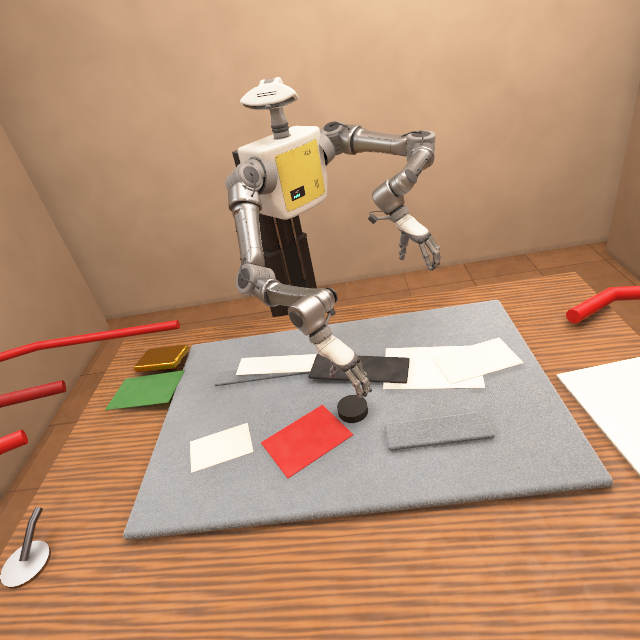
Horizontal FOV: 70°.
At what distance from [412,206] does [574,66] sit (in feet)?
3.972

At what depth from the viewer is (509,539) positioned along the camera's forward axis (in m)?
0.998

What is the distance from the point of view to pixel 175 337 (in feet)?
6.267

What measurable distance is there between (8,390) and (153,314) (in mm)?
1273

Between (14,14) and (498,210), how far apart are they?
3.151m

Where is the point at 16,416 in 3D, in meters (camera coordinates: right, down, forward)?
(-1.657, 0.527, 2.473)

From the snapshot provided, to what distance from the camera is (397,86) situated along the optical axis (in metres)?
2.726

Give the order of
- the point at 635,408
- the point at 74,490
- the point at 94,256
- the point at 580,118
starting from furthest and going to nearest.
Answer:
the point at 94,256 > the point at 580,118 > the point at 74,490 > the point at 635,408

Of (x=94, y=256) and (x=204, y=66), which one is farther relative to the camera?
(x=94, y=256)

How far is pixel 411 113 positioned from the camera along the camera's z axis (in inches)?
110.69

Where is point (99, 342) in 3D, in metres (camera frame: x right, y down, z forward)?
(-1.632, 0.166, 3.352)

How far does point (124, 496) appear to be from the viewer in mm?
1277

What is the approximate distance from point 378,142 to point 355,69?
127.5cm

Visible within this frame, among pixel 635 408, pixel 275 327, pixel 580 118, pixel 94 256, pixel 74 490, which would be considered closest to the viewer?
pixel 635 408

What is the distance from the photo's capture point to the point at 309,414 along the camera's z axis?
4.487ft

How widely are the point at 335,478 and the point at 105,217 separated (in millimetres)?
2765

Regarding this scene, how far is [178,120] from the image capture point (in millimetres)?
2820

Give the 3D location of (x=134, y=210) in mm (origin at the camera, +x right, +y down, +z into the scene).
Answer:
(-1288, -760, 3145)

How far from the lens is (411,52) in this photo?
2626 mm

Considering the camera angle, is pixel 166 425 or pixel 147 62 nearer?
pixel 166 425

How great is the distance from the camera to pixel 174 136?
2873 millimetres

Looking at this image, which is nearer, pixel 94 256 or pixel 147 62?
pixel 147 62

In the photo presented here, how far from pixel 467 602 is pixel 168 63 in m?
2.944
